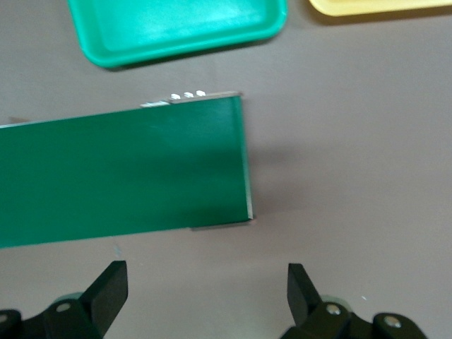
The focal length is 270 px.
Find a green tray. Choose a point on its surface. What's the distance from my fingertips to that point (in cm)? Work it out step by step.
Where the fingertips would meet: pixel (209, 270), depth ≈ 16.4 cm
Green tray: pixel (120, 32), depth ≈ 34.7 cm
Forward = object depth − fingertip depth = 34.7 − 16.4 = 18.3 cm
Right of the fingertips ≈ -12.7 cm
Down from the fingertips ≈ -23.7 cm
Straight-line distance = √(forward² + right² + down²) = √(18.3² + (-12.7)² + (-23.7)²) = 32.5 cm
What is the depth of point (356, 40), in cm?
35.0
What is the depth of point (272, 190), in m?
0.400
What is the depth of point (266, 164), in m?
0.391
